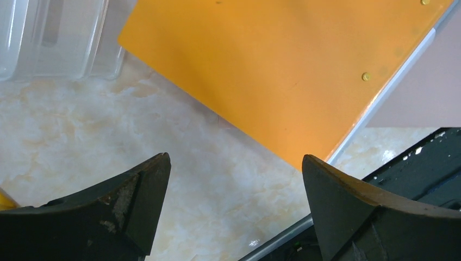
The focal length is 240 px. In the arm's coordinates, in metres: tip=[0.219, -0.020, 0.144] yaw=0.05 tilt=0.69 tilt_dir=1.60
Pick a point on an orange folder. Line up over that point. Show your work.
Orange folder: pixel (288, 64)
Where the gripper would land: (232, 127)
Gap right in the picture ≈ 0.055 m
Gap up in the picture ≈ 0.067 m
Picture right, in the arm's axes = (cos(yaw), sin(yaw)) = (cos(0.05), sin(0.05)) = (0.999, 0.050)
Picture up, in the arm's axes = (-sin(yaw), cos(yaw)) = (-0.050, 0.999)
Move = gap right · picture right + gap up · picture up = 0.055 · (0.999, 0.050) + 0.067 · (-0.050, 0.999) = (0.052, 0.070) m
Goal = tip + move = (0.219, -0.020) + (0.052, 0.070) = (0.271, 0.050) m
Distance to move = √(0.052² + 0.070²) = 0.087 m
Already lined up (within 0.02 m)? 0.087 ≥ 0.02, so no
